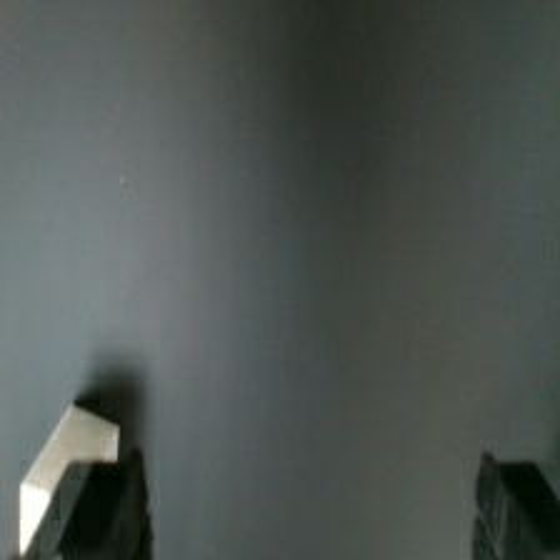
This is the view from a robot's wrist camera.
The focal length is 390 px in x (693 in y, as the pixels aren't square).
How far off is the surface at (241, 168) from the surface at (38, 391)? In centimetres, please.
10.2cm
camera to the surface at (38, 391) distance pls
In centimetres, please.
16.5cm
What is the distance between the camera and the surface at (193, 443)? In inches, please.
6.5in
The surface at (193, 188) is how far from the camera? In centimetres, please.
14.4cm
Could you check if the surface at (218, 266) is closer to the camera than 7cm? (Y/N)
N
